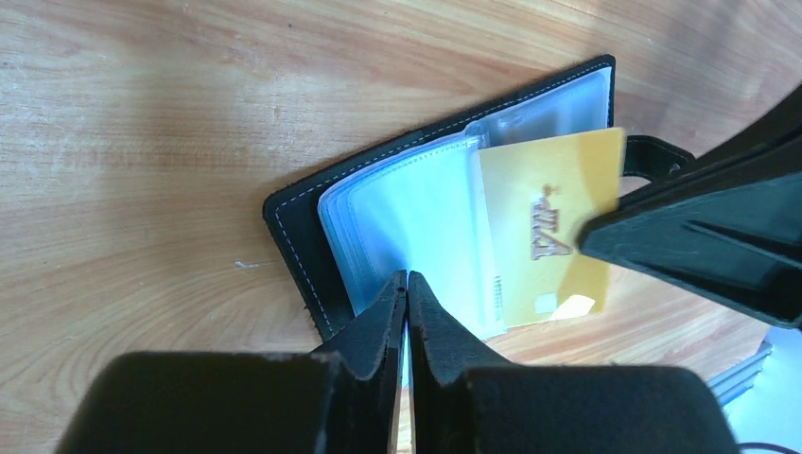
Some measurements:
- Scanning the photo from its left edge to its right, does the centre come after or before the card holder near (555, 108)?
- before
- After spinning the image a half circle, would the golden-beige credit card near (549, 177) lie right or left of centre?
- left
